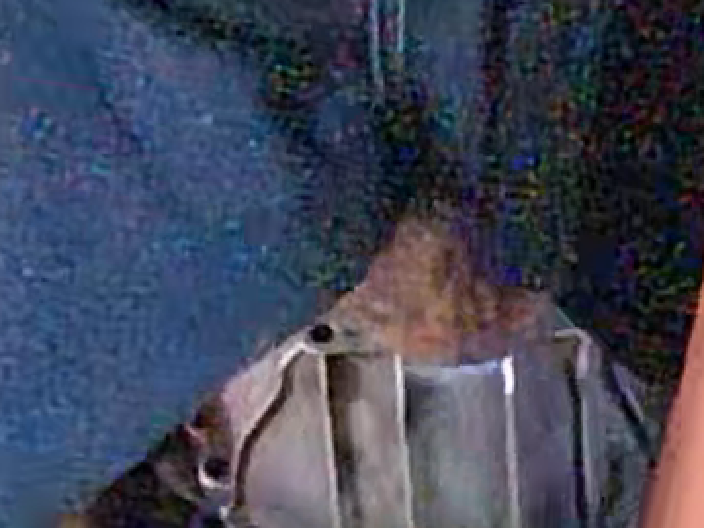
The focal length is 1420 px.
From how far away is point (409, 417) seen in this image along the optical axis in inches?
28.25

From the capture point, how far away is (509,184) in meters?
0.487

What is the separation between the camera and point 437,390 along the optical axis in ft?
2.335

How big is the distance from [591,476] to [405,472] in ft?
0.323

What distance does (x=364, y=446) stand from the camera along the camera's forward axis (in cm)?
73.0

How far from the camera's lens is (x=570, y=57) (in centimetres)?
45.5

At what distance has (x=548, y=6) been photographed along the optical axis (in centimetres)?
44.9

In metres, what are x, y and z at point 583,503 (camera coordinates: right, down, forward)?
(0.122, 0.126, 0.741)

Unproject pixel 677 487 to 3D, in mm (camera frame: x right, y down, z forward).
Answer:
(85, 58, 363)

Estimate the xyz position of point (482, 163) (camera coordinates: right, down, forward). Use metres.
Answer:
(0.044, -0.034, 0.481)

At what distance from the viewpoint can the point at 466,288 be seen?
0.648m

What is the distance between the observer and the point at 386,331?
0.690 metres

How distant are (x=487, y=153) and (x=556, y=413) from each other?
0.892 ft

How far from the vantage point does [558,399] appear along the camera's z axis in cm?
71.6
